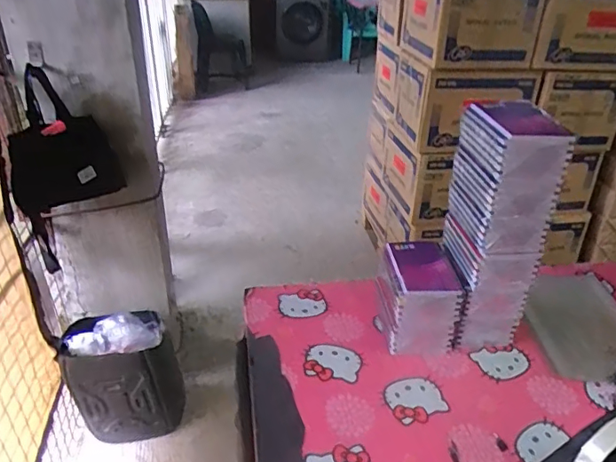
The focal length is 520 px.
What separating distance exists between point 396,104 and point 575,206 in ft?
3.115

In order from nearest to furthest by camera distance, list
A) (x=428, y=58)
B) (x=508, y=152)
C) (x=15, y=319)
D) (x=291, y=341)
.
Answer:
1. (x=508, y=152)
2. (x=291, y=341)
3. (x=15, y=319)
4. (x=428, y=58)

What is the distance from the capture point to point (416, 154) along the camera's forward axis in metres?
2.103

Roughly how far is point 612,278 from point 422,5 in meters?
1.457

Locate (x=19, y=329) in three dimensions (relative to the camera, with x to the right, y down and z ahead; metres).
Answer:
(-0.726, 0.247, 1.318)

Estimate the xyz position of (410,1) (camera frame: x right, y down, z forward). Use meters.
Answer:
(0.458, -1.025, 2.336)

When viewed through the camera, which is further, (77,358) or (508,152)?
(77,358)

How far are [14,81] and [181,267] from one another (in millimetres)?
1505

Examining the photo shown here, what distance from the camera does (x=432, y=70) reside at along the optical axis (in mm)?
1924

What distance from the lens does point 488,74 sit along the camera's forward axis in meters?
1.950

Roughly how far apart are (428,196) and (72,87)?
136.2 cm

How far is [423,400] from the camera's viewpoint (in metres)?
0.700

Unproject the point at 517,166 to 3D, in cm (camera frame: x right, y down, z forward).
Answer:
(25.8, -7.9, 64.2)

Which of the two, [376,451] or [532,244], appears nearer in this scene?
[376,451]

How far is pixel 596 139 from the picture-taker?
2.211 m

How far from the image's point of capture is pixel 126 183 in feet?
4.786

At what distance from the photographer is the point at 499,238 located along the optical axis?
696 mm

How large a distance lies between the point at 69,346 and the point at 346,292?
1.082 meters

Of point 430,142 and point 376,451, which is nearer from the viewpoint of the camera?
point 376,451

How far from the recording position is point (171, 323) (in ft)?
6.388

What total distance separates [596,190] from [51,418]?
2.325 m

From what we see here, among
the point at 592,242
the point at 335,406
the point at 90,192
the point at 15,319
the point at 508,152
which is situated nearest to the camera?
the point at 508,152

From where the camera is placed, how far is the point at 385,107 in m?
2.552
